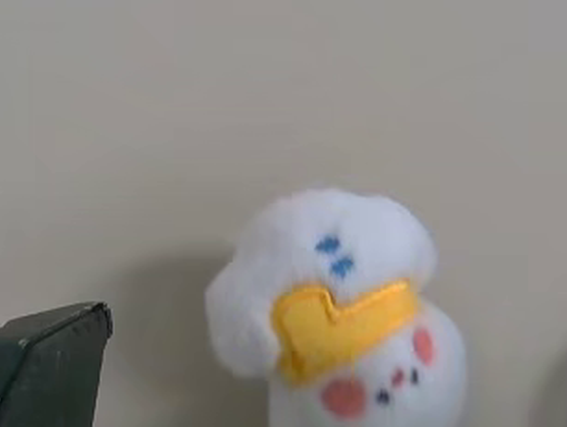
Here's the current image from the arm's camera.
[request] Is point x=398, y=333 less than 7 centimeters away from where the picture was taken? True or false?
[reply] false
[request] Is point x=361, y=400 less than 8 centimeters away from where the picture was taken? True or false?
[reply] false
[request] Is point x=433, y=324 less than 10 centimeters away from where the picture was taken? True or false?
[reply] false
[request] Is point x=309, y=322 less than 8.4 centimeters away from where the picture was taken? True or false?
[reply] false
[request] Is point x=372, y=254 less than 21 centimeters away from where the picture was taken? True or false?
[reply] true
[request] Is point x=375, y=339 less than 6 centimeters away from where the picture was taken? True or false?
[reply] false
